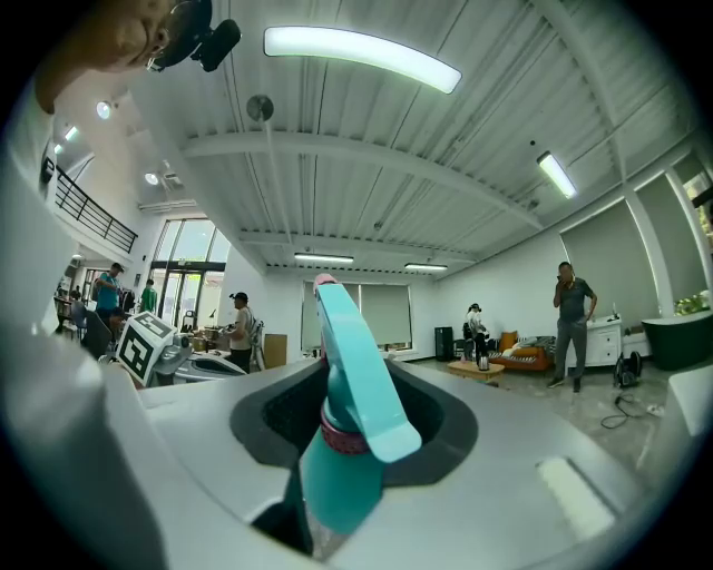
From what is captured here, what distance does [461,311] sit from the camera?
15.366ft

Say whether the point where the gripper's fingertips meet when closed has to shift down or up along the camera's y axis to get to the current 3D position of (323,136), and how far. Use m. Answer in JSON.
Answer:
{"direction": "up", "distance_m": 1.424}

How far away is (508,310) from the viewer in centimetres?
323.6

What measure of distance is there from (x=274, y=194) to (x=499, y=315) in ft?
17.57

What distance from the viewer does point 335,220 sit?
2.76m

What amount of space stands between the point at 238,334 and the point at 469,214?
4089 mm

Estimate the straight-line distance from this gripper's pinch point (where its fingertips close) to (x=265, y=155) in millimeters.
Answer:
2228

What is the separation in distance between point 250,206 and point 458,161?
294.5 centimetres

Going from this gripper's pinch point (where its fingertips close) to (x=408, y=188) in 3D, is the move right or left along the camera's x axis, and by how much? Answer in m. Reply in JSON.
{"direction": "right", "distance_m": 0.690}

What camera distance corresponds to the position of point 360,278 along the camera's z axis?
5407mm

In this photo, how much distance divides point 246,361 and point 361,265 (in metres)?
3.72

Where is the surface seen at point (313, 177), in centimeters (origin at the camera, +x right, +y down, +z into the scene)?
(-53.8, -127.7, 186.7)

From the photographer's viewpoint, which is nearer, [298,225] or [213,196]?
[213,196]

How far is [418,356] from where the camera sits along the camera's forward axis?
5090 millimetres

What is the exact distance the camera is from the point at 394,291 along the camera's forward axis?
568.1 centimetres

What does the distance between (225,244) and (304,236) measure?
393.6 centimetres

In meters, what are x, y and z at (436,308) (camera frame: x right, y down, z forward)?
(2.822, 1.014, 5.672)

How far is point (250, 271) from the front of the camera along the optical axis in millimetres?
4639

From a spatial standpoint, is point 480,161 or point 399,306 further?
point 399,306

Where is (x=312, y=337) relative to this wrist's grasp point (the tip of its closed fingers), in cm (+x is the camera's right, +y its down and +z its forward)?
(-130.5, 163.2, 462.5)

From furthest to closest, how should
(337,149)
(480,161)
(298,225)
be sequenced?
(298,225) > (480,161) > (337,149)

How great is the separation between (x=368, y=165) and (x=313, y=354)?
15.327ft

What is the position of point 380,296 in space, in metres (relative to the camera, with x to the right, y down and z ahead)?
(0.768, 0.531, 5.513)

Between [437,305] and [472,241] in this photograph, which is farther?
[437,305]

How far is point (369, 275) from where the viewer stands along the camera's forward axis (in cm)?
548.9

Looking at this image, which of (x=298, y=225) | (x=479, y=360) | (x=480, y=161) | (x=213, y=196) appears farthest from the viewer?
(x=298, y=225)

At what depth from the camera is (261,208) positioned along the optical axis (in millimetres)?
2330
